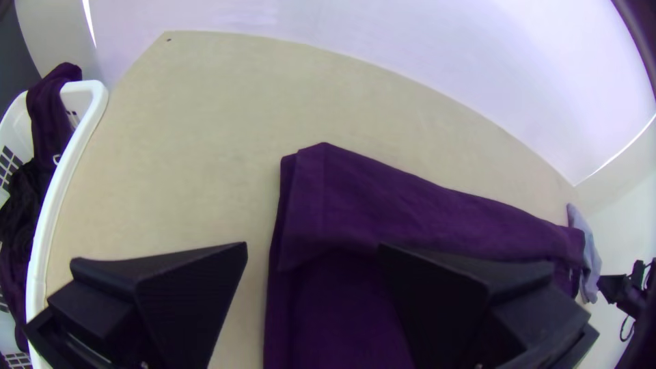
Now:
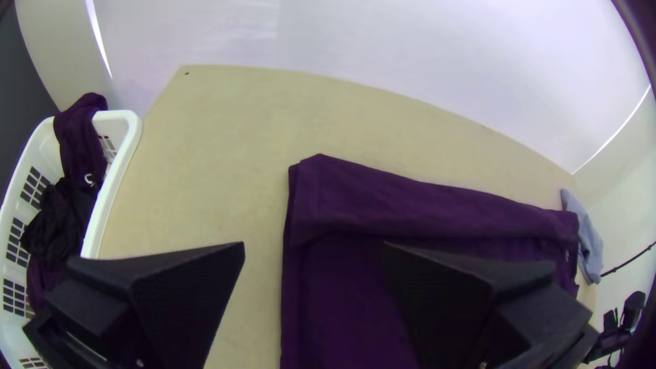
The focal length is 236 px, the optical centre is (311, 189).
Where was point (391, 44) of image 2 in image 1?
[407, 27]
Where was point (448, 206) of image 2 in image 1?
[474, 220]
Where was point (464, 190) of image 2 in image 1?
[487, 200]
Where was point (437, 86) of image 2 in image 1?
[452, 80]
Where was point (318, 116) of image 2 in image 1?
[322, 96]
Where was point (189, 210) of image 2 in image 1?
[148, 207]
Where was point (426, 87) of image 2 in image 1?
[440, 81]
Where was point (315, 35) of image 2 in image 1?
[322, 10]
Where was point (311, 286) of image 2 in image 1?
[303, 321]
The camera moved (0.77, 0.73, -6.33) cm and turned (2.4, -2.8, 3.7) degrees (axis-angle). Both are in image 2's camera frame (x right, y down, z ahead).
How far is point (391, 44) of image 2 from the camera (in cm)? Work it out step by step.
Match in image 1: (407, 27)
Lens distortion: too large to triangulate
Depth by eye ~ 38.7 cm
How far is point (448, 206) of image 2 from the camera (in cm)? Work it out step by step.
Match in image 1: (474, 220)
Lens distortion: too large to triangulate
Depth by eye ~ 24.0 cm
